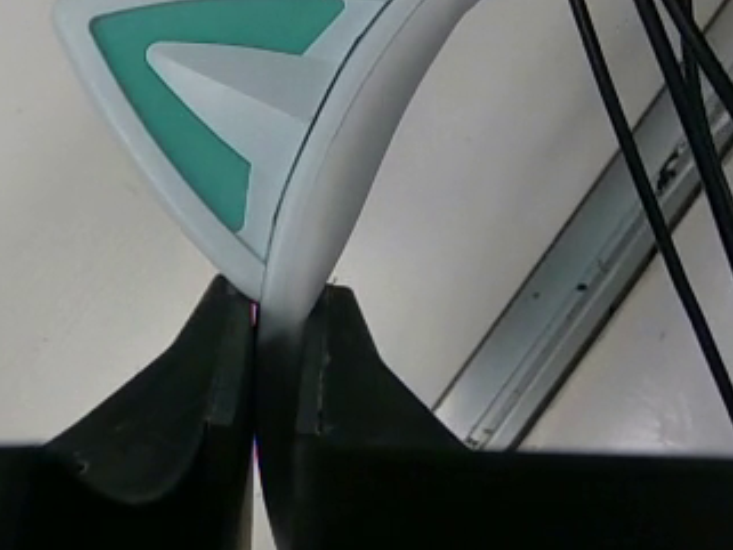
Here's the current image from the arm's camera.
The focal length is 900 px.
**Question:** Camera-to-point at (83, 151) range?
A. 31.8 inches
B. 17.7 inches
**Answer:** B

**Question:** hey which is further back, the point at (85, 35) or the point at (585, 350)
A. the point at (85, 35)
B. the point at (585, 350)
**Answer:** B

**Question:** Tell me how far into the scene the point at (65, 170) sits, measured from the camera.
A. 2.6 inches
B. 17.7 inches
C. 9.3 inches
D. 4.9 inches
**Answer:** B

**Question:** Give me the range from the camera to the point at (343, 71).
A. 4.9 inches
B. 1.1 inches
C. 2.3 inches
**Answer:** A

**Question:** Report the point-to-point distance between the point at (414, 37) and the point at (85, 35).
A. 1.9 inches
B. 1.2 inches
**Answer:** A

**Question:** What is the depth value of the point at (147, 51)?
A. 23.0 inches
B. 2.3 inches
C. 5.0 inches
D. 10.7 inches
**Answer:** C

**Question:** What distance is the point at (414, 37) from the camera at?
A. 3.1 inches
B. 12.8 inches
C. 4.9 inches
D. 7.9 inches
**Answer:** C

